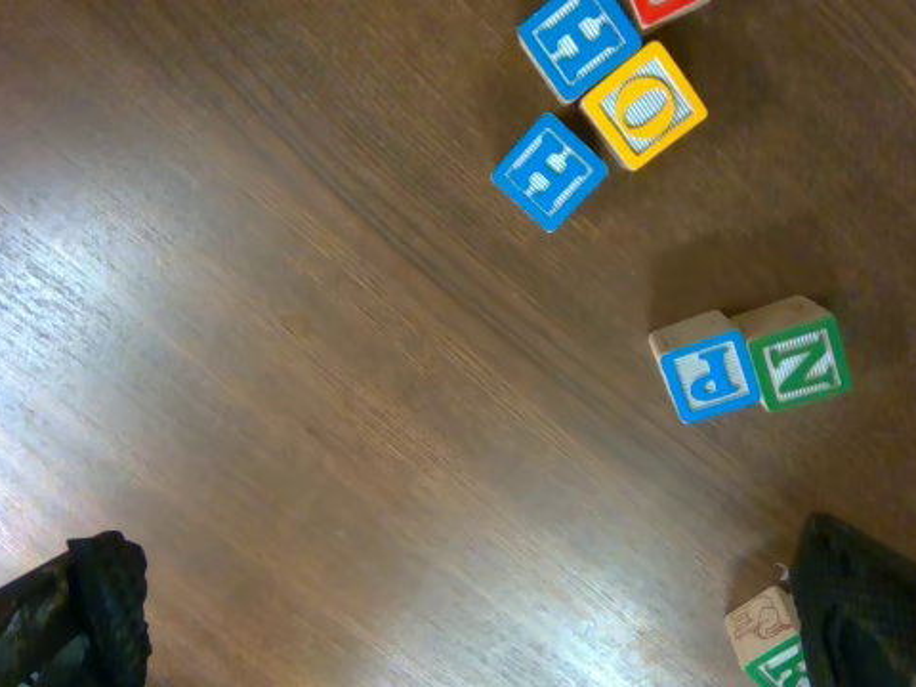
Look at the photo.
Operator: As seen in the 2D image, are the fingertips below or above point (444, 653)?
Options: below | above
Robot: above
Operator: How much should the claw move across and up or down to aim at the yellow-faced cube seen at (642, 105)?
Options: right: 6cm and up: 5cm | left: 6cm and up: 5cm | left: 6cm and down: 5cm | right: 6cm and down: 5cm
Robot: right: 6cm and up: 5cm
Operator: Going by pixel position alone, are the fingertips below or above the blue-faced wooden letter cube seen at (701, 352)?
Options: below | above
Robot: below
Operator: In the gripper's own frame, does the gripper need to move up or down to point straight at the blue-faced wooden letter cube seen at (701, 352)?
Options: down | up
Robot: down
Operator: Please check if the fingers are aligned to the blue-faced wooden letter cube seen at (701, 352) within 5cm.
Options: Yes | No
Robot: No
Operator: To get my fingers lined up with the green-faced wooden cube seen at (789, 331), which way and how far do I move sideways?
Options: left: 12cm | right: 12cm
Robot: right: 12cm
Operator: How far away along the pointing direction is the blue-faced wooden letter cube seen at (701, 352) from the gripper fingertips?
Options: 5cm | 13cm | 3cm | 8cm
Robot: 13cm
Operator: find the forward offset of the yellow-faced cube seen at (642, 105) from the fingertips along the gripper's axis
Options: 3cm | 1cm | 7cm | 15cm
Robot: 15cm
